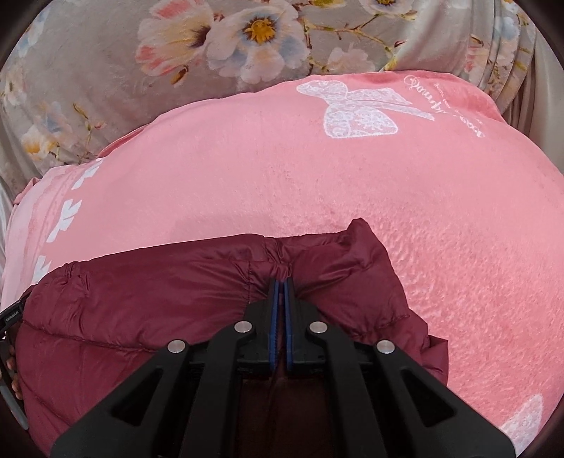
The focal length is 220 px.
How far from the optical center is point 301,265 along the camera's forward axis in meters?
0.124

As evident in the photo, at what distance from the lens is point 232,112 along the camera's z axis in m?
0.324

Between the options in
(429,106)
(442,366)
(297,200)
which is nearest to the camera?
(442,366)

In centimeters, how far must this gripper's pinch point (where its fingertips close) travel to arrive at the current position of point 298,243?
2.9

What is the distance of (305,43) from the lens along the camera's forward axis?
0.343 meters

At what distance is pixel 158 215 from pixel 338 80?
1.476 feet

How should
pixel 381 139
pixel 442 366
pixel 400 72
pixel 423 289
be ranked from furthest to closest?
pixel 400 72
pixel 381 139
pixel 423 289
pixel 442 366

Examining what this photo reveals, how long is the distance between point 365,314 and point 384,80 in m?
0.528

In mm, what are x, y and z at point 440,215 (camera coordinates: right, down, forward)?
(134, -11, 147)

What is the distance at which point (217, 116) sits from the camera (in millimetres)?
329

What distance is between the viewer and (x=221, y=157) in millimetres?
256

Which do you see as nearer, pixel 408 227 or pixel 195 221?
pixel 408 227

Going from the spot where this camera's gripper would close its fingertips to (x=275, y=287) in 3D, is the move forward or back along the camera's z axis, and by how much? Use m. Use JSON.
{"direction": "back", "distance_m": 0.020}

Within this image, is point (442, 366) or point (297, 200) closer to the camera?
point (442, 366)

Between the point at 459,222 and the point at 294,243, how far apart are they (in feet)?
0.471

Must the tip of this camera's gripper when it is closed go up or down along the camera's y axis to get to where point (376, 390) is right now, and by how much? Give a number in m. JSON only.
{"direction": "down", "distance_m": 0.018}

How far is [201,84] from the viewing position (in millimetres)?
383

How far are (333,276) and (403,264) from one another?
0.057 meters

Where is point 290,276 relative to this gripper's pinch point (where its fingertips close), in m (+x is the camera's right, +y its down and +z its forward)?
(0.004, -0.009, -0.008)

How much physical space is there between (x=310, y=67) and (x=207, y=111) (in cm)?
26.3

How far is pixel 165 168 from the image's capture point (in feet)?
0.902

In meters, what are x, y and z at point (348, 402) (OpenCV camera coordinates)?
(0.018, 0.047, 0.042)

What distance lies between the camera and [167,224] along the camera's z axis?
0.200 meters

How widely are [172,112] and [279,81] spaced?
0.259 metres

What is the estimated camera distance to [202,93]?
405 millimetres

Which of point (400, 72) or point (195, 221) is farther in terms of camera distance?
point (400, 72)

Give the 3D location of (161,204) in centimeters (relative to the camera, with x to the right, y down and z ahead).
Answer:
(-14.2, -2.8, 22.7)
